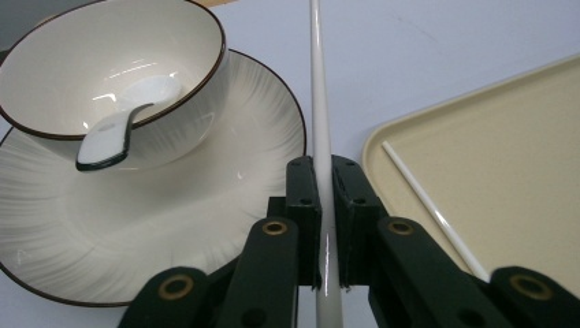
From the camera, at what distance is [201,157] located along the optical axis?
196 millimetres

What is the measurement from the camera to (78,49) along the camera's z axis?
7.04 inches

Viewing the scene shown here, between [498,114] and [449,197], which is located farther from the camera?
[498,114]

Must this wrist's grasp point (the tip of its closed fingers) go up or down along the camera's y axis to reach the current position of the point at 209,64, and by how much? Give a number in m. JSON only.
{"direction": "up", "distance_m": 0.069}

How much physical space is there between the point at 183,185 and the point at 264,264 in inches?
5.58

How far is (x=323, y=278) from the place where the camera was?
7.8 centimetres

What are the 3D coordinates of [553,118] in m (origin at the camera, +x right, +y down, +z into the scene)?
(0.195, -0.033, 0.216)

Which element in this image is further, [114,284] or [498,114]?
[498,114]

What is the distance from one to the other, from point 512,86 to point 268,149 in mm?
195

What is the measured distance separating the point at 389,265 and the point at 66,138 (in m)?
0.135

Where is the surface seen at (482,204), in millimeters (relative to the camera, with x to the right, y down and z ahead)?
(119, 25, 180)

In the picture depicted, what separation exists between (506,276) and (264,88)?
179mm

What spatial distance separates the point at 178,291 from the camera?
2.19 inches

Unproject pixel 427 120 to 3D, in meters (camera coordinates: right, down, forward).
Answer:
(0.099, -0.030, 0.211)

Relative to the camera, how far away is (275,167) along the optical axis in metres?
0.186

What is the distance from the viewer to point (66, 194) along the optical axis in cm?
18.2

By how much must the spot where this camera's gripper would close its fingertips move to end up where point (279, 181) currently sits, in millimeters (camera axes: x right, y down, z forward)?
(-16, 4, 66)

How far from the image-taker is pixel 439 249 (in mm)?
63

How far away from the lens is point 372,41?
269mm

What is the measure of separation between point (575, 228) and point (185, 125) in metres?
0.227

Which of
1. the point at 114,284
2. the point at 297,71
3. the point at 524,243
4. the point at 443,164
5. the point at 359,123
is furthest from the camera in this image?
the point at 297,71

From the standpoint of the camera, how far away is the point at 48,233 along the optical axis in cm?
16.4

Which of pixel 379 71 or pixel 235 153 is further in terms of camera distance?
pixel 379 71

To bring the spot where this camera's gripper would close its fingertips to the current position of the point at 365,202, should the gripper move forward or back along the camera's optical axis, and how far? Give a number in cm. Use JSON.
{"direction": "back", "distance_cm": 3.6}

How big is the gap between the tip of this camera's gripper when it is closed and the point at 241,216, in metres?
0.076

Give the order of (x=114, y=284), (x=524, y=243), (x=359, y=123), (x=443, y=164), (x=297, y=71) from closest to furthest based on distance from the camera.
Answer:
1. (x=114, y=284)
2. (x=524, y=243)
3. (x=443, y=164)
4. (x=359, y=123)
5. (x=297, y=71)

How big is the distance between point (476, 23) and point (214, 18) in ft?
0.835
